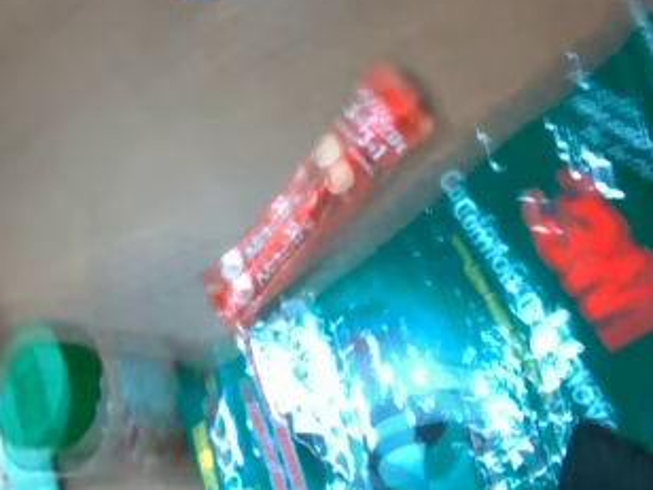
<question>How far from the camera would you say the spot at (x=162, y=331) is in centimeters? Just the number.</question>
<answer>41.6</answer>
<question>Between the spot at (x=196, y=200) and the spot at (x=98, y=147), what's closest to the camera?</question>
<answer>spot at (x=196, y=200)</answer>
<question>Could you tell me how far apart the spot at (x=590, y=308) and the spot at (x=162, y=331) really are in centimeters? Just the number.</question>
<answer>25.0</answer>
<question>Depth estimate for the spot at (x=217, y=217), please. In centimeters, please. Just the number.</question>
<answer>41.0</answer>
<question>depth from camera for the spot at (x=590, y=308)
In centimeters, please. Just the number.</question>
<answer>26.2</answer>
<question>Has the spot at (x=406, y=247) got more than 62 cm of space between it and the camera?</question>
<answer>Nope</answer>
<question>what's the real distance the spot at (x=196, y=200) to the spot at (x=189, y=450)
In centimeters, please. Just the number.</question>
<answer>15.2</answer>
